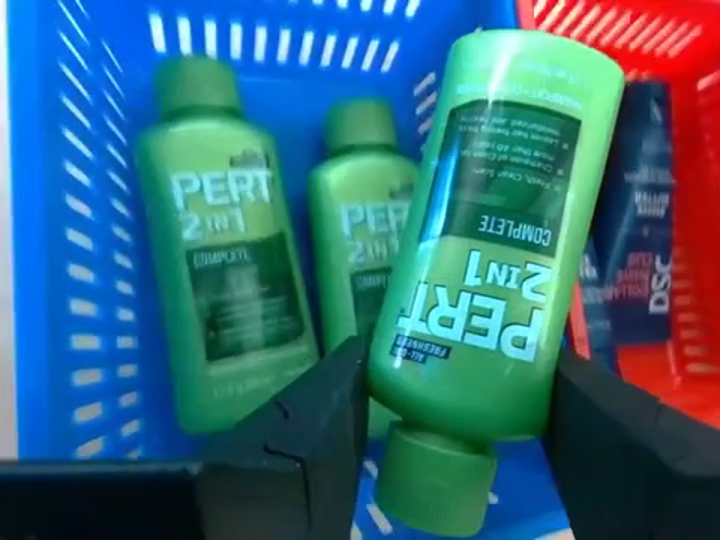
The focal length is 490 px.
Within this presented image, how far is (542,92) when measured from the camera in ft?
0.284

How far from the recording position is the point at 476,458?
84mm

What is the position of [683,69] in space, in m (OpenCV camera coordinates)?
(0.128, -0.080, 0.180)

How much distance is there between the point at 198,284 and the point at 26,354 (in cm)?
4.1

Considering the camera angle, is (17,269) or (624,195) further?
(624,195)

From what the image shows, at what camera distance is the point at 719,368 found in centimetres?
18.0

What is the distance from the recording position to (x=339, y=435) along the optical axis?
75mm

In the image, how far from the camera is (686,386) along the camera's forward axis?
7.33 inches

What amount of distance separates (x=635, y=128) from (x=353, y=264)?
0.127 metres

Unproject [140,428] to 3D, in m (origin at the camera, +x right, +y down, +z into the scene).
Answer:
(-0.055, 0.040, 0.128)

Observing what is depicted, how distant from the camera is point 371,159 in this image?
13.8cm

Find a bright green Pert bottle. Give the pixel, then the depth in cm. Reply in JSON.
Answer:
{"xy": [500, 255], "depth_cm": 8.5}

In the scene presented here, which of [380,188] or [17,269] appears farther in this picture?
[380,188]

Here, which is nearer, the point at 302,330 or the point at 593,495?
the point at 593,495

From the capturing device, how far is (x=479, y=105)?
3.55 inches

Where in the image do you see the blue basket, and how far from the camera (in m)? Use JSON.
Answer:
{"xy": [72, 224], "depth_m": 0.100}

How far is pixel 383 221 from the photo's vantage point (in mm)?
135

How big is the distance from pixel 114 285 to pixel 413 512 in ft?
0.283

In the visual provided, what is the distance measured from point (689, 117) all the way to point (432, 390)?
0.177m
